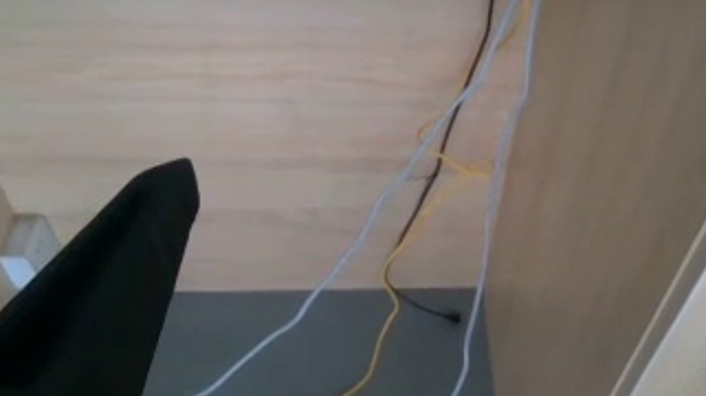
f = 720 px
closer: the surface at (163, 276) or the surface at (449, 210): surface at (163, 276)
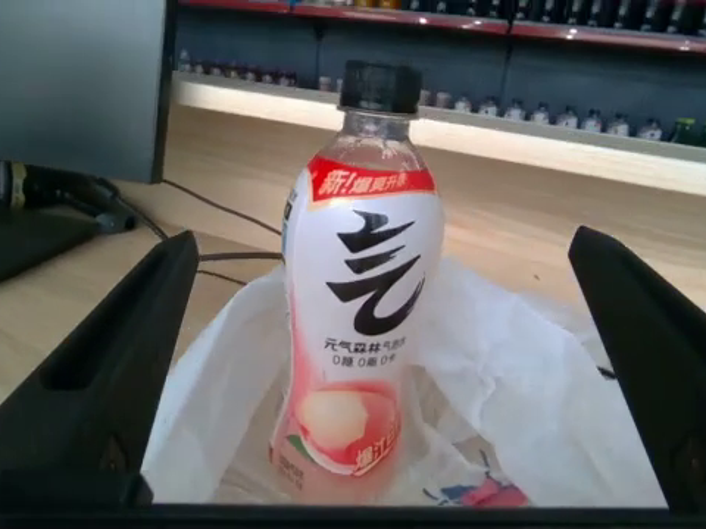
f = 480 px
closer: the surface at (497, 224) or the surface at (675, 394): surface at (675, 394)
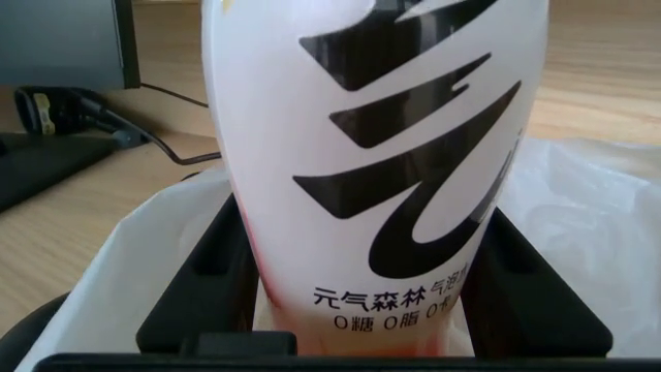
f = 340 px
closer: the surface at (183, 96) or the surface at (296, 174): surface at (296, 174)
